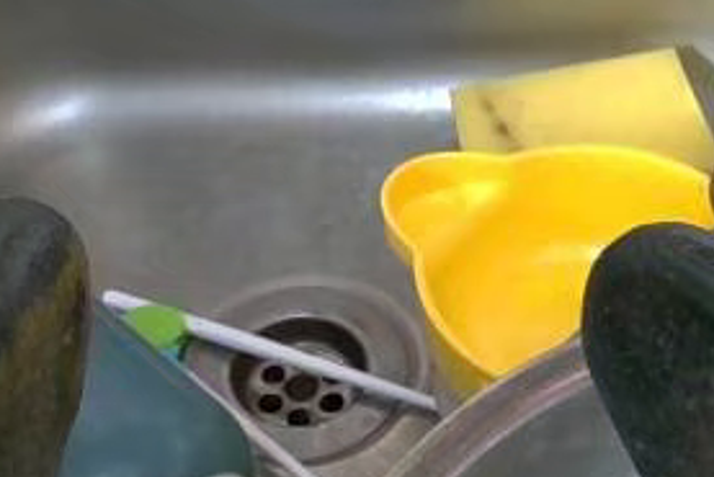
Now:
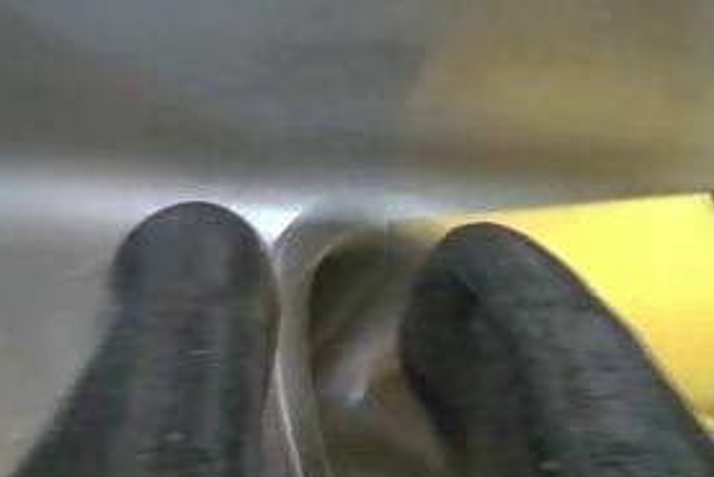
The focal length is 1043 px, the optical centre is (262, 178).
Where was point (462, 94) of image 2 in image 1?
out of view
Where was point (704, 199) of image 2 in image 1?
[671, 52]
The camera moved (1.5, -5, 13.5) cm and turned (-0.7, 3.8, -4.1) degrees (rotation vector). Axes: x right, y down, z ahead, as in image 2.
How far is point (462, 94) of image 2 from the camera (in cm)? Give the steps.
In image 1: out of view, so can't triangulate
Depth ~ 29.3 cm
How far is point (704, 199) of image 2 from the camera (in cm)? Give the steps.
In image 1: (671, 52)
Lens distortion: small
Without the rotation = (671, 52) rotated by (0.7, -3.8, 4.1) degrees = (602, 69)
Shift in y = 69 - 199 = -130 px
Pixels from centre = 69 - 178 = -109 px
Depth = (focal length * move down - pixels from centre * move ahead) / shift = (1043 * (-5) - (-109) * 13.5) / (-130) = (-5215 - (-1471.5)) / (-130) = -3743.5 / (-130) = 28.8 cm
